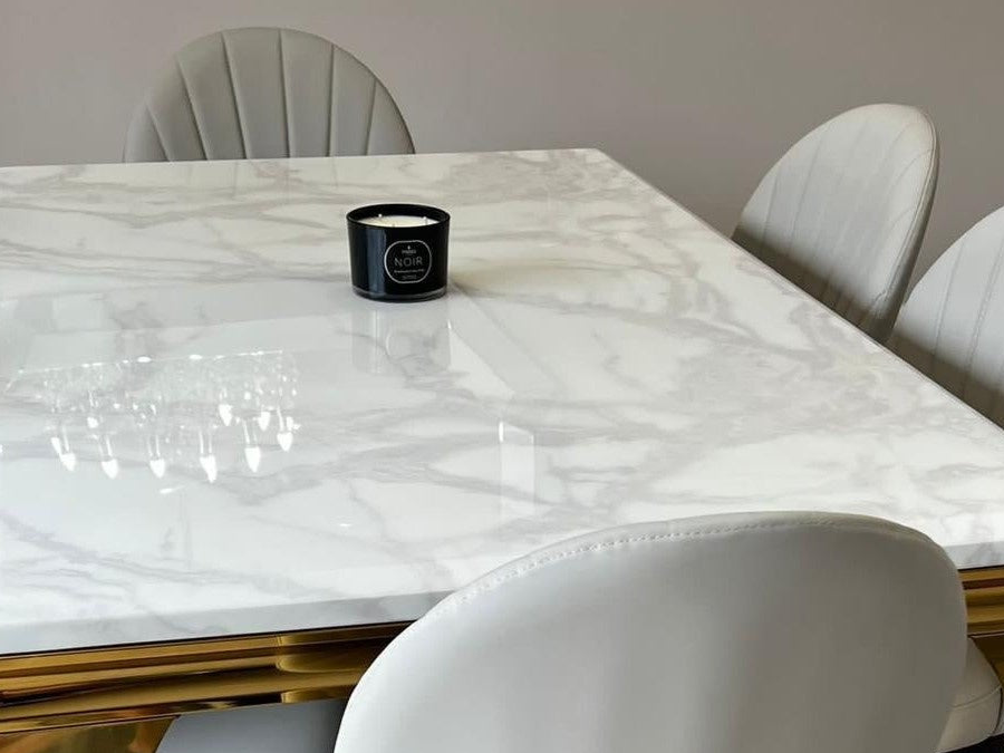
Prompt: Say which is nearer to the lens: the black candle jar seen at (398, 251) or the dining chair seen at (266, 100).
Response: black candle jar

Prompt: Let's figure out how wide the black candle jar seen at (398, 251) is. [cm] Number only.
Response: 11.4

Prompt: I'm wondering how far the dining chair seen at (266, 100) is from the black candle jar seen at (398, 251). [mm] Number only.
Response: 1052

